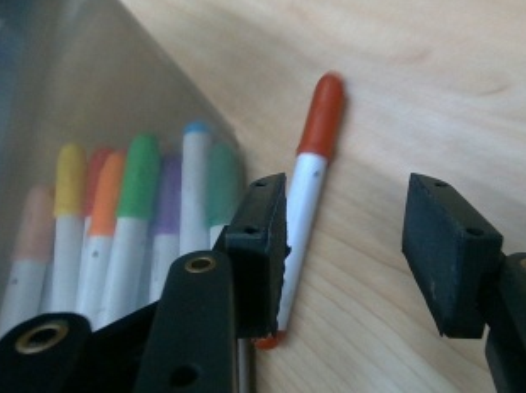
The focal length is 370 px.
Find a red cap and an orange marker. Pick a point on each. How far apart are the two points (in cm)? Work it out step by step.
Red cap: pixel (330, 97), depth ≈ 18.3 cm
Orange marker: pixel (102, 227), depth ≈ 17.7 cm
Gap across the image ≈ 12.7 cm
Depth gap = 18.3 - 17.7 = 0.6 cm
Distance = √(gap across the image² + depth gap²) = √(12.7² + 0.6²) = 12.7 cm
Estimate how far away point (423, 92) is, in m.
0.181
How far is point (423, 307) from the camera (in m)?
0.151
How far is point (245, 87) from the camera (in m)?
0.226
